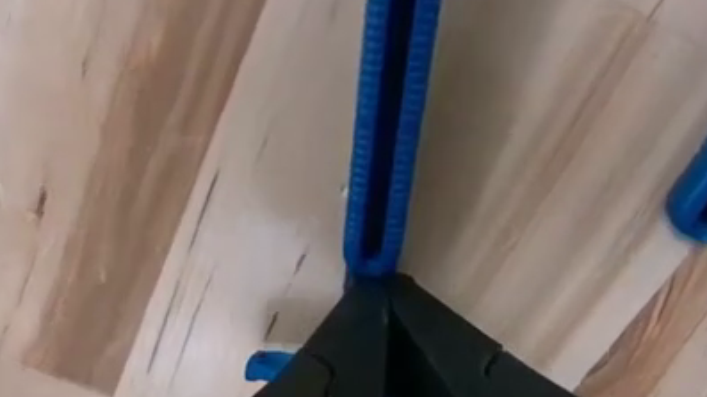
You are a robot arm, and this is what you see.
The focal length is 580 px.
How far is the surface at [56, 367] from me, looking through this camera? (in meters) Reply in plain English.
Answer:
The z-distance from the camera to the surface at [56, 367] is 0.114 m.
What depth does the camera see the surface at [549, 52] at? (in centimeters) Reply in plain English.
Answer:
The surface at [549, 52] has a depth from the camera of 8.5 cm.
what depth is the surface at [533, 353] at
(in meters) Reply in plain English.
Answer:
The distance from the camera to the surface at [533, 353] is 0.111 m.
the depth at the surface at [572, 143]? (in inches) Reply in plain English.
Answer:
The z-distance from the camera to the surface at [572, 143] is 3.6 in.
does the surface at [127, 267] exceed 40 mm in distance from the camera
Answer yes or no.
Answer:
Yes
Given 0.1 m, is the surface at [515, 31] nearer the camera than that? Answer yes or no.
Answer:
Yes
